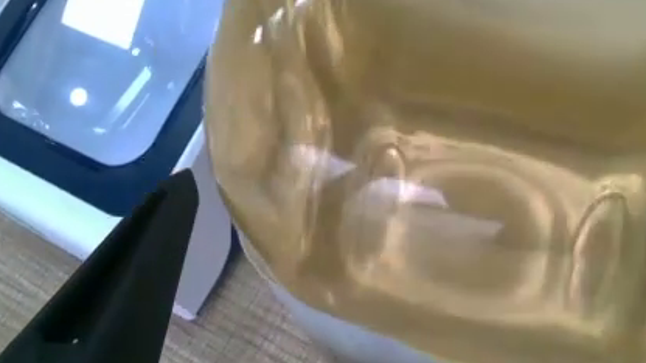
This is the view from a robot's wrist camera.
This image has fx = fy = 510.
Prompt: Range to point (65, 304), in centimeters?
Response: 8.1 centimeters

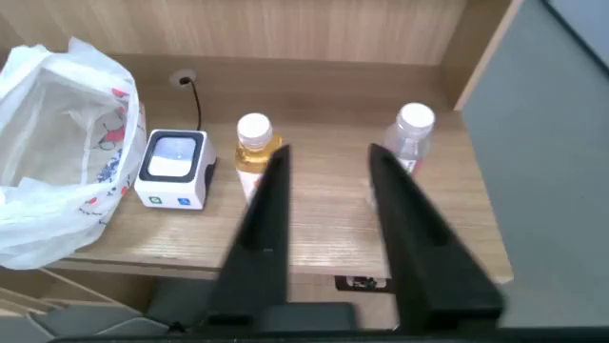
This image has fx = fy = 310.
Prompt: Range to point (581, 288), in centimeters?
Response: 122.4 centimeters

